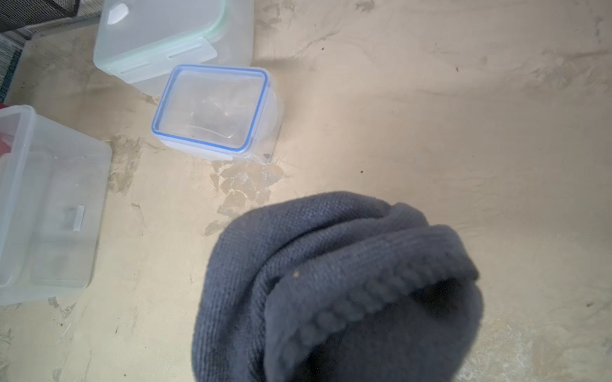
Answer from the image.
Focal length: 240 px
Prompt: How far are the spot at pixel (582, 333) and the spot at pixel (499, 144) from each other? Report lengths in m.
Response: 0.15

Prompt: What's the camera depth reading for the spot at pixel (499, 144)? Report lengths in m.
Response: 0.21

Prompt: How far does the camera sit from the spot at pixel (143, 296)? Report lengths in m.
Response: 0.30

